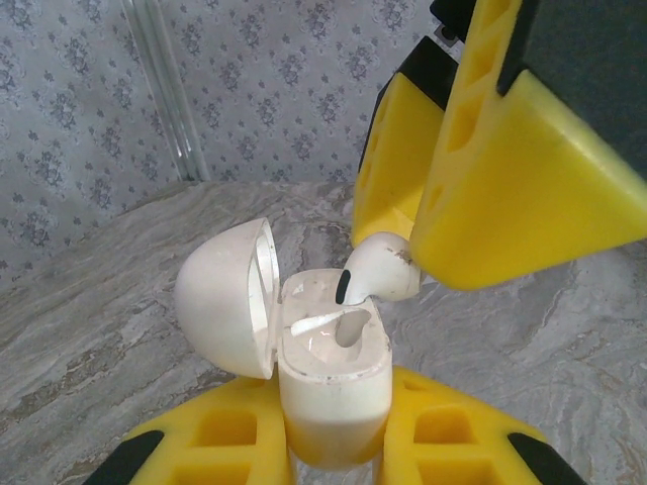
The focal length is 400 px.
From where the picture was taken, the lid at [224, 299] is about 2.3 in away.
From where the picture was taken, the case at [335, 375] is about 2.3 in away.
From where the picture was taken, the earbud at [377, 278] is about 2.9 in away.
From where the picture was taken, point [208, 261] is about 2.4 in away.
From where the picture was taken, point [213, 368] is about 12.6 in away.
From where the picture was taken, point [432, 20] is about 21.0 in away.
